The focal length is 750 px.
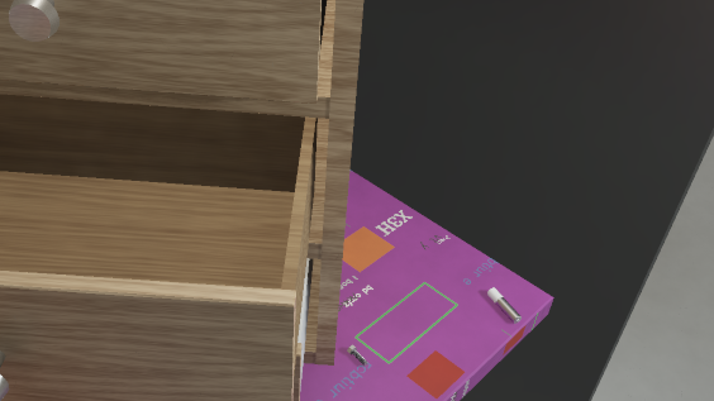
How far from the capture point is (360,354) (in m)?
0.703

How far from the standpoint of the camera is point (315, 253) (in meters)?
0.607

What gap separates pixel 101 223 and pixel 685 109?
72.1 cm

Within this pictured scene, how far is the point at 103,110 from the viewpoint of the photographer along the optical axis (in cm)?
59.5

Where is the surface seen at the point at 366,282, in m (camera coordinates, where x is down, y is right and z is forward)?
(0.086, 0.010, 0.784)

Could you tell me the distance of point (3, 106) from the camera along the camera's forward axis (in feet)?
1.953

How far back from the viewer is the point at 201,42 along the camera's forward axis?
1.562 feet

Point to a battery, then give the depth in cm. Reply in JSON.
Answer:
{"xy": [504, 305], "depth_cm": 76.0}

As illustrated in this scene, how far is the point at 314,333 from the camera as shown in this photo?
2.310 ft

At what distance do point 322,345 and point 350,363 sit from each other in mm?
39

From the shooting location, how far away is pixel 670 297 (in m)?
1.921

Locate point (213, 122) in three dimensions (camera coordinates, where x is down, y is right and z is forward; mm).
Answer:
(-62, -114, 599)

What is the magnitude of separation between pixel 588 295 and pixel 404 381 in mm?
597

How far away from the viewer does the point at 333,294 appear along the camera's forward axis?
636mm
